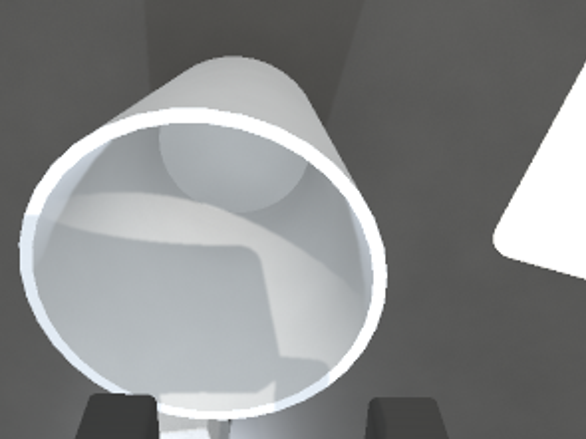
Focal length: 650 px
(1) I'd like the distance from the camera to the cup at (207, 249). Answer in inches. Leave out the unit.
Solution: 8.7
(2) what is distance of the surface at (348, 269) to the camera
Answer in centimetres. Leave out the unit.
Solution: 17.1
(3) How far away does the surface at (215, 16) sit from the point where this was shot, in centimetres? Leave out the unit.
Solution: 21.4
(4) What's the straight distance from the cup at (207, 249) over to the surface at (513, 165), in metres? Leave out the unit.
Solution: 0.113
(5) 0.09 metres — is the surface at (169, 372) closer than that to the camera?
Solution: no
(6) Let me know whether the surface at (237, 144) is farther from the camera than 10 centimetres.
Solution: yes
